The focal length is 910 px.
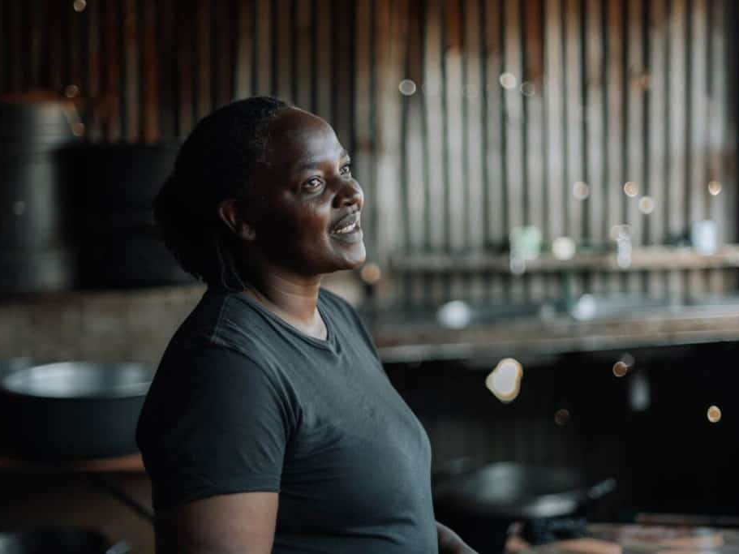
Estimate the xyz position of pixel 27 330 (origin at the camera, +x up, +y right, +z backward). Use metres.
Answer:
(-0.20, -1.27, -3.40)

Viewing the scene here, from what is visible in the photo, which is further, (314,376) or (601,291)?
(601,291)

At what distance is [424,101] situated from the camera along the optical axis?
15.7 feet

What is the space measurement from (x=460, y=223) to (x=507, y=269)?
0.35 m

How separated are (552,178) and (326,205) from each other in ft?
11.9

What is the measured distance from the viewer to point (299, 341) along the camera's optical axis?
1.42 meters

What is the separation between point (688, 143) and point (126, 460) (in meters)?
3.55

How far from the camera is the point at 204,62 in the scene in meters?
4.77

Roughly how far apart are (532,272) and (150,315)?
7.29 feet

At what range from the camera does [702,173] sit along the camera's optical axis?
4.93 metres

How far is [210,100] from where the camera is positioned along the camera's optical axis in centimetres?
479

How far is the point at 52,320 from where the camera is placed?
11.2ft

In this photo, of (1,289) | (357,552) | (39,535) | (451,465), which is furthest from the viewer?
(451,465)

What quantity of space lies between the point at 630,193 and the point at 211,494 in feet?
13.5

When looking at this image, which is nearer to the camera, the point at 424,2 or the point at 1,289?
the point at 1,289

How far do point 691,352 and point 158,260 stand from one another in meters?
2.63

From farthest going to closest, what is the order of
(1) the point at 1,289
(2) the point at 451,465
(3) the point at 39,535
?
(2) the point at 451,465 → (1) the point at 1,289 → (3) the point at 39,535

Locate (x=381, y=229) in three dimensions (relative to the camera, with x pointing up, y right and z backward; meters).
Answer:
(0.25, 0.06, -4.75)

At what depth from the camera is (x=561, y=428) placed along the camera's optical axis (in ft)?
15.5

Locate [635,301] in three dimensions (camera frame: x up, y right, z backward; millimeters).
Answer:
(-131, 1427, -4851)

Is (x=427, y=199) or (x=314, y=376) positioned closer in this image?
(x=314, y=376)

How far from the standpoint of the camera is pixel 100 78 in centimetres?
471

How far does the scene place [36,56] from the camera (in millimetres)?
4698
